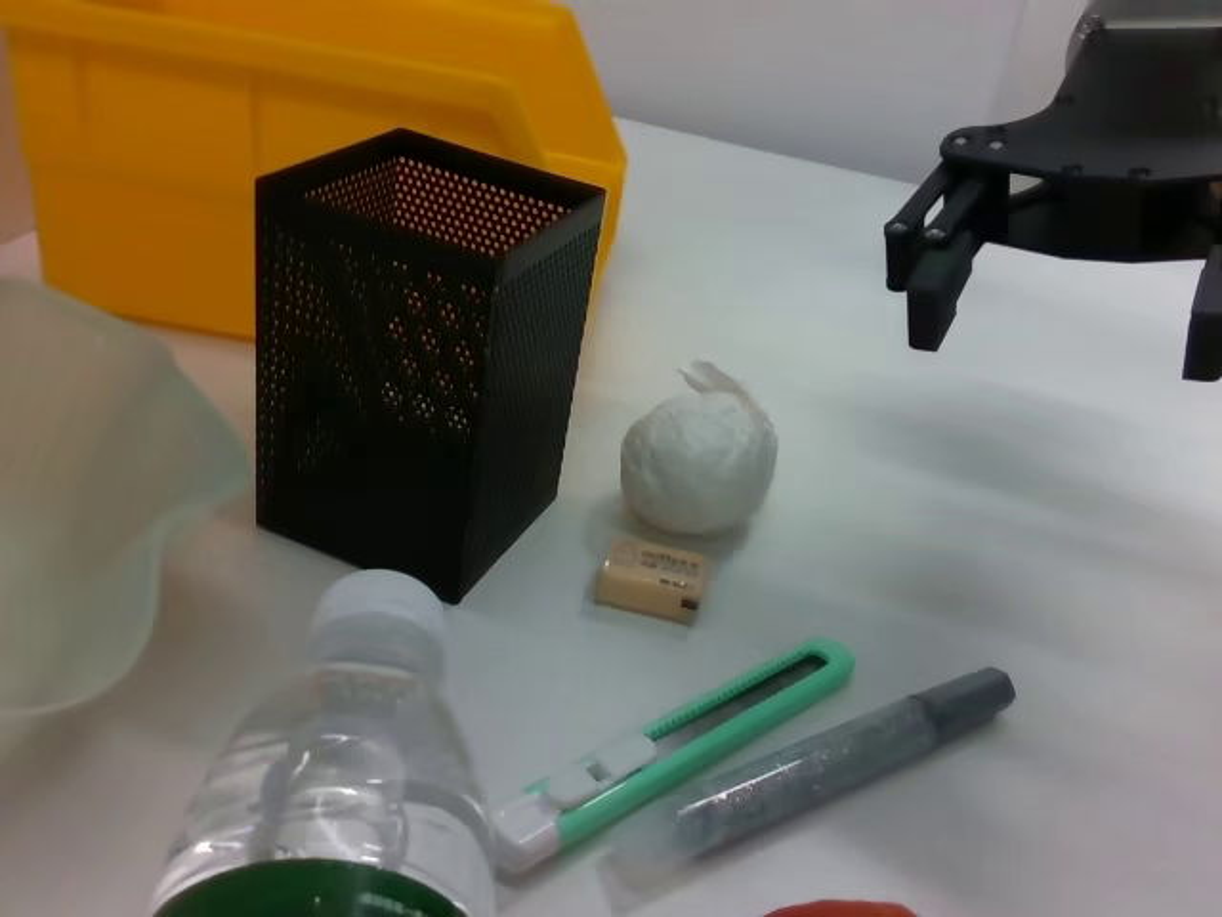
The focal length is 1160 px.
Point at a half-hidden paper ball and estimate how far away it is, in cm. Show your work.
Location: (697, 459)
Opposite edges: (646, 518), (755, 405)
Apparent size = sqrt((755 - 646)^2 + (518 - 405)^2) = 157 px
Real size ≈ 5.1 cm
Depth = focal length * real size / apparent size = 1160 * 5.1 / 157 = 37.7 cm
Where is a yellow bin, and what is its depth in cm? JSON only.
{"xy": [155, 104], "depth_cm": 40.7}
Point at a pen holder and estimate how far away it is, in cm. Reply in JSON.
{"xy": [426, 266], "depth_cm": 29.4}
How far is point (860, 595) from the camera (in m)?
0.378
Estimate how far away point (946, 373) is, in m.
0.534
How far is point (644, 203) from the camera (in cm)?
68.1
